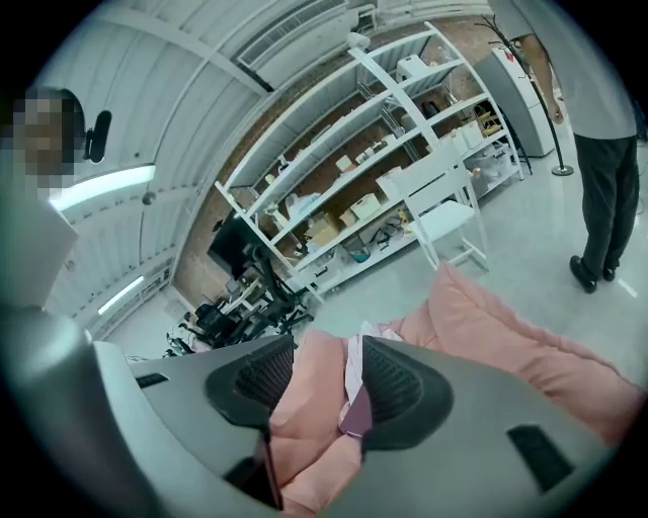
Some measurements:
Along the viewing direction, how far away is the surface at 349,242?
A: 3.31 m B: 0.98 m C: 1.80 m D: 6.08 m
-> C
Say the depth of the surface at 353,362.
A: 0.13 m B: 0.25 m C: 0.46 m
-> C
Is the surface at 262,254 or is the surface at 376,232 the farther one from the camera?
A: the surface at 262,254 B: the surface at 376,232
-> B
depth from camera for the surface at 315,228
A: 5.50 m B: 10.13 m C: 1.62 m D: 2.99 m
-> C
Tell me how far into the scene the surface at 203,343 sits, measured from the camera.
A: 0.24 m B: 1.02 m C: 2.11 m D: 0.49 m
-> C
0.9 m: is the surface at 287,125 farther than that from the camera?
A: No B: Yes
-> B
Distance, the surface at 376,232 to the surface at 353,362?
A: 3.75 m B: 0.95 m C: 1.89 m
-> C
